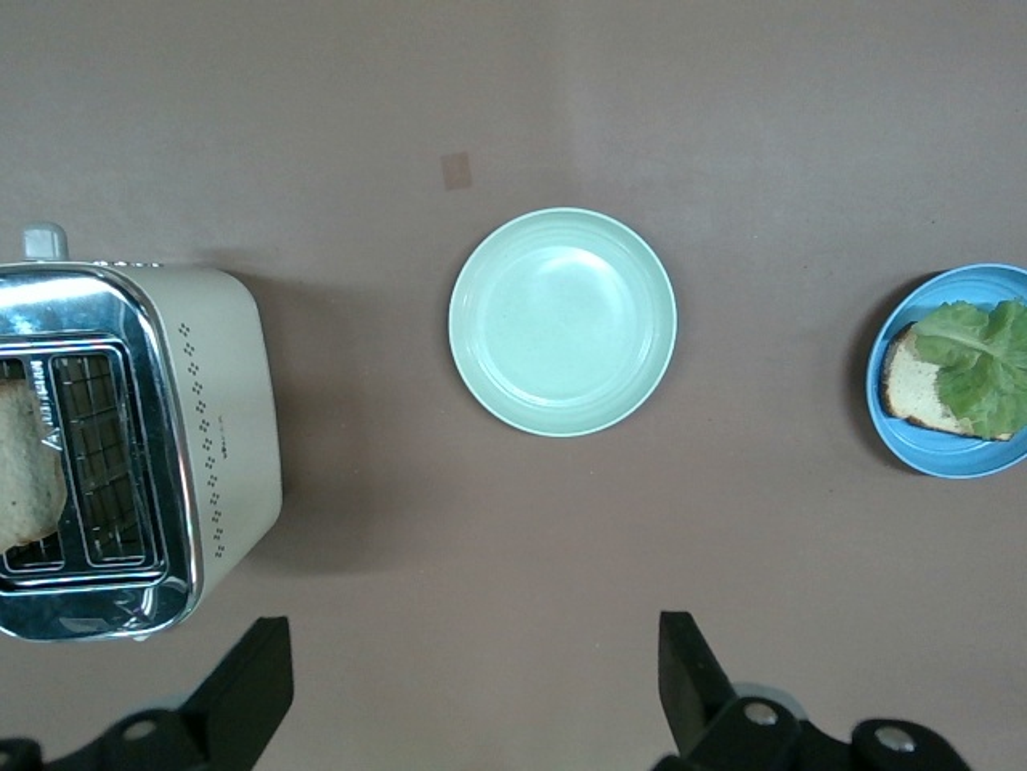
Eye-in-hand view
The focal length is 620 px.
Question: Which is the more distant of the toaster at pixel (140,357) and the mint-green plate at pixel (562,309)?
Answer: It would be the mint-green plate.

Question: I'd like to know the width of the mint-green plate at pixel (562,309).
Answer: 19.9 centimeters, roughly.

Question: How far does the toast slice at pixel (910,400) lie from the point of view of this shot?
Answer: Roughly 57.1 centimeters from the viewpoint.

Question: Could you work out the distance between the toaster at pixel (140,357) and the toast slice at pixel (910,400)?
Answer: roughly 62.6 centimeters

